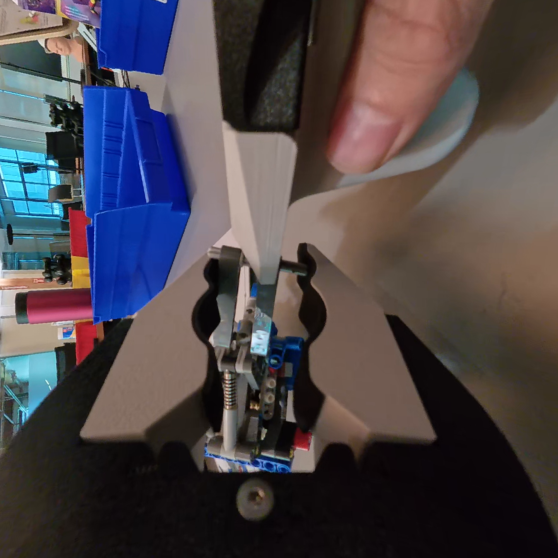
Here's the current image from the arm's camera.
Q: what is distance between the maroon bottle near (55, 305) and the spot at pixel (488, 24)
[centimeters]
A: Close to 65.3 cm.
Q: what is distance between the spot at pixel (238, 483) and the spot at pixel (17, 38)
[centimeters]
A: Close to 111.0 cm.
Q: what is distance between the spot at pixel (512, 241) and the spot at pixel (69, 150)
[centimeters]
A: Close to 420.3 cm.
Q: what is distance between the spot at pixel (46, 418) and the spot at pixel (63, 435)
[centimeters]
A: Close to 0.7 cm.
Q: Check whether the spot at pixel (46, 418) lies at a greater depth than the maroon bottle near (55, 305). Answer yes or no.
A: No.
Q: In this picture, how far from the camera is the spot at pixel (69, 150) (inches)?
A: Somewhere near 128.7 in.
